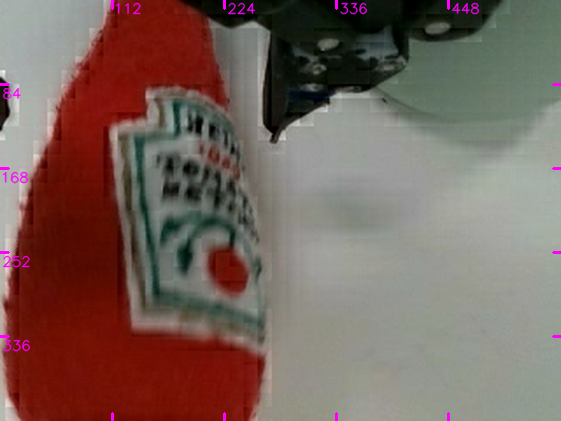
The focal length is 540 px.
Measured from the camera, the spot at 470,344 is 20.8 centimetres away.
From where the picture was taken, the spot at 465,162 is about 20.6 centimetres away.
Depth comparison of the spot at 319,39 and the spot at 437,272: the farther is the spot at 437,272.
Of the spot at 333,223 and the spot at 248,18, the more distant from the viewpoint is the spot at 333,223.
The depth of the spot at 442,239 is 20.7 centimetres.
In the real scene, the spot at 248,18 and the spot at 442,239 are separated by 14.3 centimetres, point to point.
